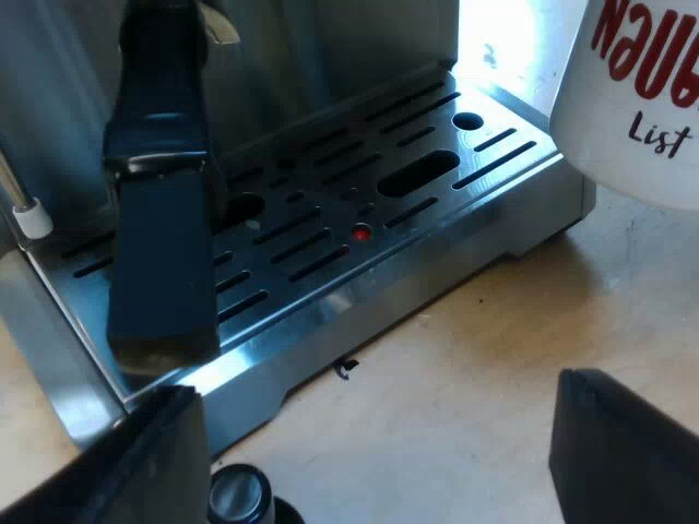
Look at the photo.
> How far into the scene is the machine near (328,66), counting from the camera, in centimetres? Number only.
38.0
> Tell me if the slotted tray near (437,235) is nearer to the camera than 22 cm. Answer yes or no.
no
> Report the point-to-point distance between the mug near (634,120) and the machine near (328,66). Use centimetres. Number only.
21.5
